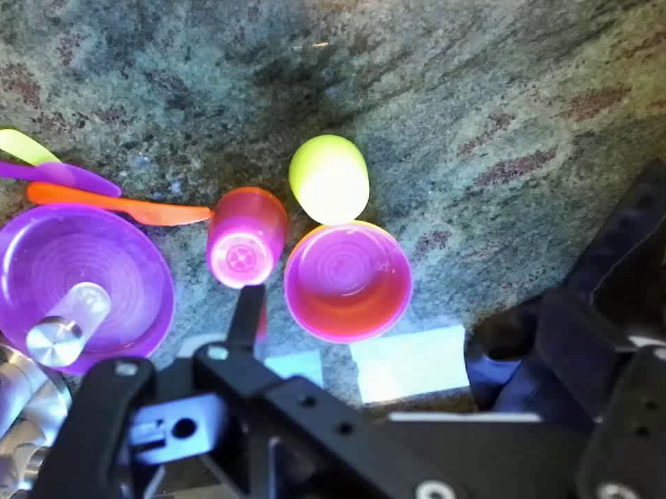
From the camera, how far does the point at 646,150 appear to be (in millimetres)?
518

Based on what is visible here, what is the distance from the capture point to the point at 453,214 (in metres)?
0.522

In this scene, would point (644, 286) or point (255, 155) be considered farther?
point (644, 286)

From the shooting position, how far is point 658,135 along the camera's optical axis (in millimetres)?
514

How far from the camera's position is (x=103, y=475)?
0.079m

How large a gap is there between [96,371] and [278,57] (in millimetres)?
406

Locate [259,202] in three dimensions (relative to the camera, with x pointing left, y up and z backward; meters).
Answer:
(0.066, 0.042, -0.456)

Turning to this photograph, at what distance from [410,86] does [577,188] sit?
201 mm

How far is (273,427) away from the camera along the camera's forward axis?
0.088m

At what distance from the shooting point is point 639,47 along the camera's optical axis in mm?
485

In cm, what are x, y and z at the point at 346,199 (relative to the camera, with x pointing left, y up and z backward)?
(-1.0, 4.0, -40.5)

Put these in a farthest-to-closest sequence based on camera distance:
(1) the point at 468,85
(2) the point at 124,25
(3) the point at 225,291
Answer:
1. (3) the point at 225,291
2. (1) the point at 468,85
3. (2) the point at 124,25

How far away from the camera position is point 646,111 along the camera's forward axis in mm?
505

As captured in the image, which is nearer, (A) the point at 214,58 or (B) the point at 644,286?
(A) the point at 214,58

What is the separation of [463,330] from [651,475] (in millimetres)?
503

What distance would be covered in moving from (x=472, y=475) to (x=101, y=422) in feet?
0.214

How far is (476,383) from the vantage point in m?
0.573

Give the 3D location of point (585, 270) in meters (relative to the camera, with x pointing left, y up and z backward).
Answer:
(-0.263, -0.022, -0.547)

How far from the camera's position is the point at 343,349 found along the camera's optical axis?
561mm

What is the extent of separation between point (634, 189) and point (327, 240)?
1.026 feet

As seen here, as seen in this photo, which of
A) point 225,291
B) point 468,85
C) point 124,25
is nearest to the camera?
point 124,25

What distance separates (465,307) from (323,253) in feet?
0.561
